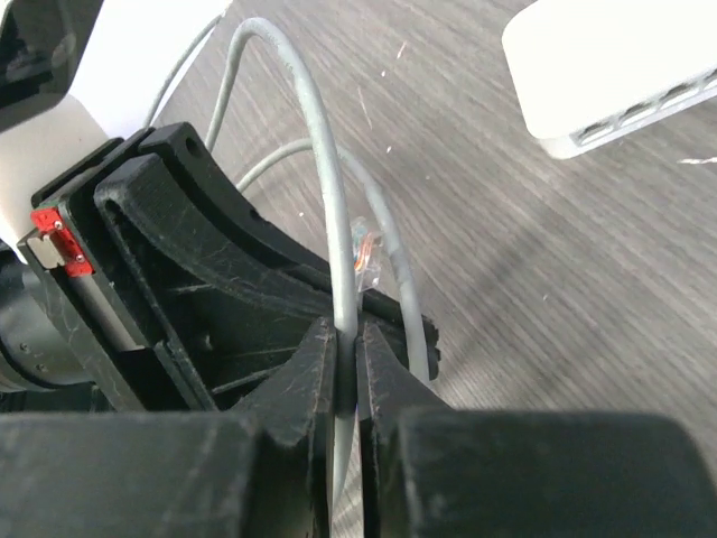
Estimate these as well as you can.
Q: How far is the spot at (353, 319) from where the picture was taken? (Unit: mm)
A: The depth is 129 mm.
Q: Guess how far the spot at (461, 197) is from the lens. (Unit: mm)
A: The depth is 243 mm.
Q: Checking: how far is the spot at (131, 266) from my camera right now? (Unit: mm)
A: 134 mm, roughly.
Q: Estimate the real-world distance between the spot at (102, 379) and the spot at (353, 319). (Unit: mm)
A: It's about 80 mm.
